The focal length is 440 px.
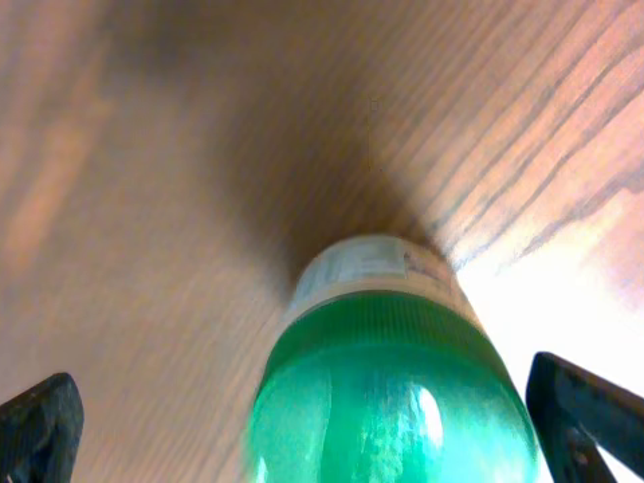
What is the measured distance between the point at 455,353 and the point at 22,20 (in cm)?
19.7

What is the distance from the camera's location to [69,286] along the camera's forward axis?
0.633 feet

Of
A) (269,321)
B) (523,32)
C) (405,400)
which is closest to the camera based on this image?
(405,400)

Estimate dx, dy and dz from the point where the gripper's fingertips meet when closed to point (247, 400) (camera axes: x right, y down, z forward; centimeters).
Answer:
(-2.8, 4.0, 10.6)

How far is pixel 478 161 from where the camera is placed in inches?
6.45

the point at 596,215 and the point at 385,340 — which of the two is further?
the point at 596,215

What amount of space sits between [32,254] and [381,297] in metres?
0.170

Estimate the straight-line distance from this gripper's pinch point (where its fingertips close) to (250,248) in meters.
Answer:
0.094

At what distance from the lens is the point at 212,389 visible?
0.201 metres

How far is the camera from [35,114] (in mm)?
173

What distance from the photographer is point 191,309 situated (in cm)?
19.0

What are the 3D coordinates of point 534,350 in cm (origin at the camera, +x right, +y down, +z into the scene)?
(8.5, 4.4, 18.1)

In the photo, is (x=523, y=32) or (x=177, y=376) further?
(x=177, y=376)

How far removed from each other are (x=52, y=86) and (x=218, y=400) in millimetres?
154

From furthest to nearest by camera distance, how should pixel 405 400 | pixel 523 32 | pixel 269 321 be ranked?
1. pixel 269 321
2. pixel 523 32
3. pixel 405 400

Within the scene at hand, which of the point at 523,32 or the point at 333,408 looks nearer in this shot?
the point at 333,408

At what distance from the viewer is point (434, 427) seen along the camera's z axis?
90 mm

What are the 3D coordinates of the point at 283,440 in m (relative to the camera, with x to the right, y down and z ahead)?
(-0.009, 0.045, 0.097)

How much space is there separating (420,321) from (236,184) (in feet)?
0.338

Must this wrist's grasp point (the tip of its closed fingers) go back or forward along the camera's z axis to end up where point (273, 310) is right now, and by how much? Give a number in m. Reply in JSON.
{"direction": "forward", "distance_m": 0.092}

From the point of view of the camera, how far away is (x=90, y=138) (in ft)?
0.570

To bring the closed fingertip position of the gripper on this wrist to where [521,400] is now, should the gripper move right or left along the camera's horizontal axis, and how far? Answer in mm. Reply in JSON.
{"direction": "right", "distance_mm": 48}

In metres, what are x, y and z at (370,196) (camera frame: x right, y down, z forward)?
(0.019, -0.017, 0.170)

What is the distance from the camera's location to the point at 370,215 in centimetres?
17.2

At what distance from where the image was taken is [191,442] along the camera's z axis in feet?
0.688

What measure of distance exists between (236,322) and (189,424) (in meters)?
0.062

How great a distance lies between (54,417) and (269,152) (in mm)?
117
